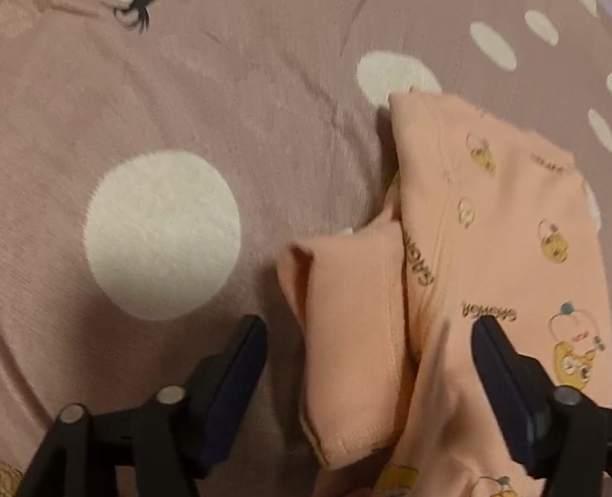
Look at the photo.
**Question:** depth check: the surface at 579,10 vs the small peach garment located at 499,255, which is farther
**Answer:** The surface at 579,10 is the farther one.

